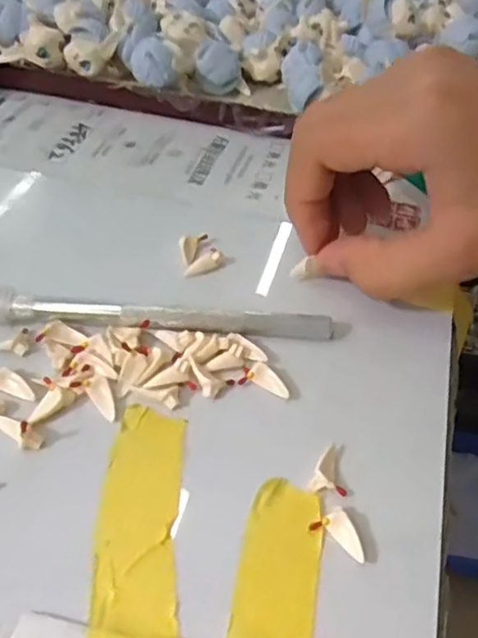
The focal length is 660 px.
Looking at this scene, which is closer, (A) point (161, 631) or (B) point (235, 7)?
(A) point (161, 631)

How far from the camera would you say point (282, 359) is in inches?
8.54

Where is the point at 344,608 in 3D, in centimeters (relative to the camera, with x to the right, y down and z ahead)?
(2.6, 7.2, 15.7)

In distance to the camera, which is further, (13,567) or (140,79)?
(140,79)

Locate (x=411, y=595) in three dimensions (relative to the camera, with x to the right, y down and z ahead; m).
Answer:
(0.044, 0.070, 0.160)

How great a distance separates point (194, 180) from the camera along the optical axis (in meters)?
0.293

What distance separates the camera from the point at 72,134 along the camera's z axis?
316 millimetres

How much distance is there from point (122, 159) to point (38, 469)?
165 mm

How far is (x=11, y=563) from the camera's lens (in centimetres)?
16.5

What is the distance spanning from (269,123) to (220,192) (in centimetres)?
5.3

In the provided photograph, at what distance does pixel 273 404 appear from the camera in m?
0.202

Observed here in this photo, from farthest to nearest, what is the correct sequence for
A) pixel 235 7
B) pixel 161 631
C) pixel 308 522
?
pixel 235 7 → pixel 308 522 → pixel 161 631

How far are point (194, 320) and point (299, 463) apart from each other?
0.062 metres

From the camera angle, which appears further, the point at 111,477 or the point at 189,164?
the point at 189,164

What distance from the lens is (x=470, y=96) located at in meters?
0.182

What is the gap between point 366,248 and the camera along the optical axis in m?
0.221

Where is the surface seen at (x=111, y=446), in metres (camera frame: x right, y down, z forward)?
(-0.035, 0.036, 0.190)

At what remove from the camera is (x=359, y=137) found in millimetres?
199

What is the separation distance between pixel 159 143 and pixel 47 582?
0.688 feet

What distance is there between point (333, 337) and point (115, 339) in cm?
7.2

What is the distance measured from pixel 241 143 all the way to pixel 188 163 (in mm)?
32

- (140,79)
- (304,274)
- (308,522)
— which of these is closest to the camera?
(308,522)

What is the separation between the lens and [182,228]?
0.879ft
